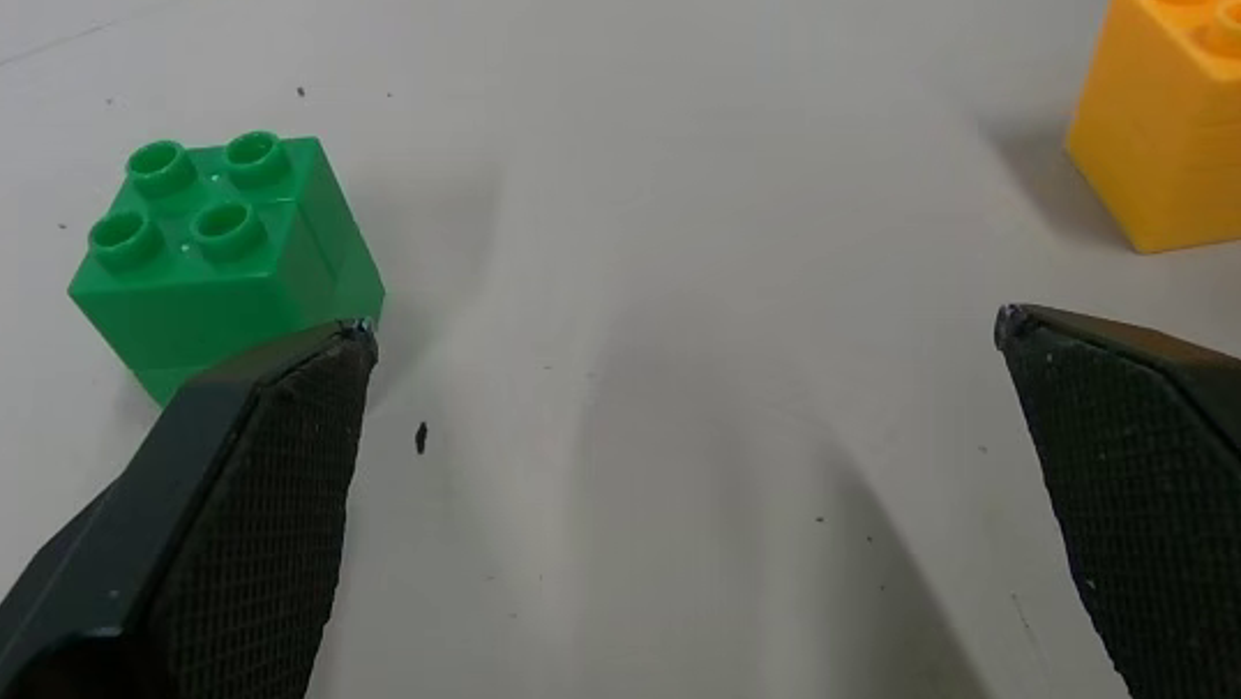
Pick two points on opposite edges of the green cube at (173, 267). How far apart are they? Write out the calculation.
True size ≈ 4.2 cm
Edge pixels: (78, 306), (343, 198)
Size in the image = √((343 - 78)² + (306 - 198)²) = 286 px
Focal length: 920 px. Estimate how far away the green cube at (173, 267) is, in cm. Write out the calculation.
Distance = focal length × true size / size in the image = 920 × 4.2 / 286 = 13.5 cm
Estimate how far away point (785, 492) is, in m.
0.130
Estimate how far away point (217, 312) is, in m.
0.133
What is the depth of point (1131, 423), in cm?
7.7
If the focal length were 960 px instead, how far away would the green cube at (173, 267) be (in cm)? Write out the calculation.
Distance = focal length × true size / size in the image = 960 × 4.2 / 286 = 14.1 cm
